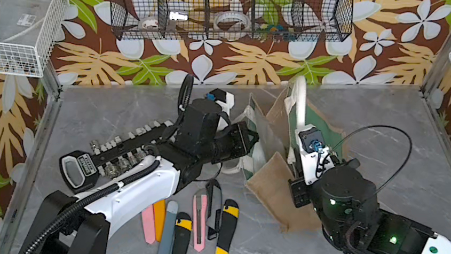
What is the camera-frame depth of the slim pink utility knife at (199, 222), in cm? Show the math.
Opposite edges: (199, 193), (199, 251)
Actual span ≈ 13.7 cm
Apparent span = 251 - 193 = 58 px
Focal length ≈ 390 px
Depth = focal length × actual span / apparent span = 390 × 13.7 / 58 = 92.1 cm
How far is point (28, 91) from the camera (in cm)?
111.5
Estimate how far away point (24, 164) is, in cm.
109.9
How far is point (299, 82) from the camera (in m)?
0.70
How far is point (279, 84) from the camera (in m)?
1.27
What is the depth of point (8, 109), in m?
1.01
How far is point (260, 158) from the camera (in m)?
0.86
